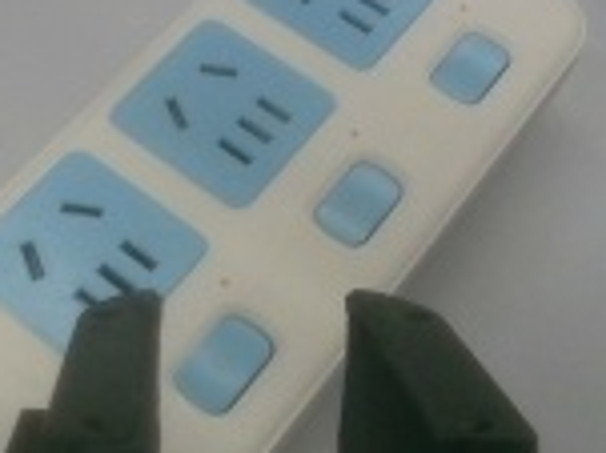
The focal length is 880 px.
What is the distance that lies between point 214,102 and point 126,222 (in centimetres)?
3.2

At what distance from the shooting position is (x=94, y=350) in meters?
0.090

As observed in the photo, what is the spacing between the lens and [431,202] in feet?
0.573

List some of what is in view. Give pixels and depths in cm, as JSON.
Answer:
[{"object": "power strip", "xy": [210, 202], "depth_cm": 16.6}]

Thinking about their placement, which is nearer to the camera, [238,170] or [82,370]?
[82,370]

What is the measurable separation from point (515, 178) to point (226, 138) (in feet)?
0.254

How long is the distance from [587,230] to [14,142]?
134 millimetres

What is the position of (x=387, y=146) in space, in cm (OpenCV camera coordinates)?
(1.6, -1.5, 17.9)

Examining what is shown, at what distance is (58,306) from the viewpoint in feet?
0.497

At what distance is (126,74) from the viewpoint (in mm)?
178

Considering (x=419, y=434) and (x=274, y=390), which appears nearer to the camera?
(x=419, y=434)

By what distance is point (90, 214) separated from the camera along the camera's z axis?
161mm

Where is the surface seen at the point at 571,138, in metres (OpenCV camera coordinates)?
(0.063, -0.021, 0.224)

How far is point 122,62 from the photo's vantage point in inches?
8.48

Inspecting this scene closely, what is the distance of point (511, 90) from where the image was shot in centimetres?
19.1

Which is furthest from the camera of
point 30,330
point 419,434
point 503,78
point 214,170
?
point 503,78

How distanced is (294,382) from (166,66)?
2.79 inches

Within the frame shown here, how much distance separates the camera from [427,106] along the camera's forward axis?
18.5cm
